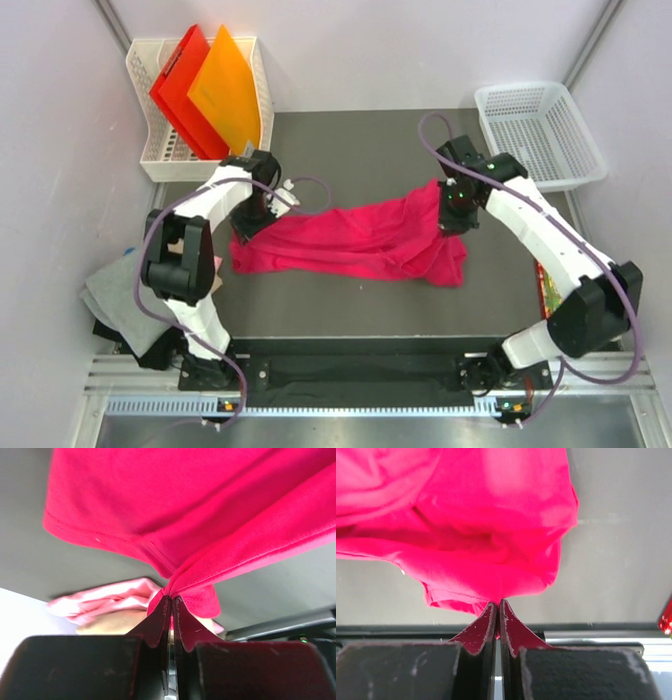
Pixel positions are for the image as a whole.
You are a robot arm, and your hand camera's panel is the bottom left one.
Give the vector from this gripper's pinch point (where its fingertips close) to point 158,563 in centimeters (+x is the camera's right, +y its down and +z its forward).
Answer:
(-1.2, -2.9, 4.0)

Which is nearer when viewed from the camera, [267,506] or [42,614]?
[267,506]

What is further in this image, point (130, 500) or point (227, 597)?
point (227, 597)

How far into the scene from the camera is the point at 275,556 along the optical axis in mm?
137

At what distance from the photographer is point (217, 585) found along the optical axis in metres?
0.237

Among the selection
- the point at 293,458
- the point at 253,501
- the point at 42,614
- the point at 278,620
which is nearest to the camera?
the point at 293,458

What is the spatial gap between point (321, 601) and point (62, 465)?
0.966 ft

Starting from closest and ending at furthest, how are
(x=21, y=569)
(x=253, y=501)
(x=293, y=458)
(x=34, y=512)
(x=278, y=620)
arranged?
(x=293, y=458)
(x=253, y=501)
(x=34, y=512)
(x=21, y=569)
(x=278, y=620)

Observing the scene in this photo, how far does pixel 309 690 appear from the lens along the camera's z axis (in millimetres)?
28

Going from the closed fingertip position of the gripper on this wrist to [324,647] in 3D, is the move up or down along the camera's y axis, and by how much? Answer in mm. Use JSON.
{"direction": "down", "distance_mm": 88}

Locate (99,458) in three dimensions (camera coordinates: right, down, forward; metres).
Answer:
(-0.043, -0.070, 0.122)

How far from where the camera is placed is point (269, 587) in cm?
23.1

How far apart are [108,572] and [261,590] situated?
0.177 meters

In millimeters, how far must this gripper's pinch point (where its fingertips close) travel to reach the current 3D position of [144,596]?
104

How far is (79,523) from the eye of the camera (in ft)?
0.510

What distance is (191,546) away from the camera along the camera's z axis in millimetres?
173

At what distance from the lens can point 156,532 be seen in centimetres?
16.5

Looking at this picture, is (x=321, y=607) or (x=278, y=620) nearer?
(x=321, y=607)

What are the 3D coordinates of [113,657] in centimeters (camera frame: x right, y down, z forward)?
(-0.9, 1.3, 3.1)

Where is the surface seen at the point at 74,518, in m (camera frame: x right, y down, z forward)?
(-0.072, -0.041, 0.152)

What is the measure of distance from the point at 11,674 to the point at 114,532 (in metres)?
0.147

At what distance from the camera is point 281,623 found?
0.319 m

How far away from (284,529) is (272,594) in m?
0.131

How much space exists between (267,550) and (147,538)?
0.090 metres

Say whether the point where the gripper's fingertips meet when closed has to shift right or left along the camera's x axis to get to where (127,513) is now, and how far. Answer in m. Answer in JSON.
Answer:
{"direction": "left", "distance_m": 0.033}

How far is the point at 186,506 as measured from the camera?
0.485 ft

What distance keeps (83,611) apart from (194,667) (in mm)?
303
